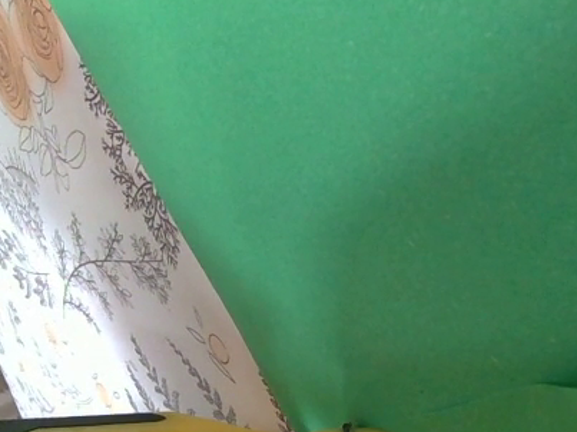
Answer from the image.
Depth estimate for point (307,275), please. [inches] Answer in JSON.

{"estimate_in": 3.3}

Checking: how far is point (292,75) from my camera right now (inches)? Answer in JSON.

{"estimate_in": 2.9}

Let me know whether point (231,414) is farther from the camera than 4 inches. Answer in JSON.

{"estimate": true}

Along the viewing direction, how far away is point (466,422) (inches)? Answer in JSON.

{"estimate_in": 2.7}

Looking at this photo, what's the depth of point (350,70) (inches)? Answer in JSON.

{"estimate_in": 2.6}

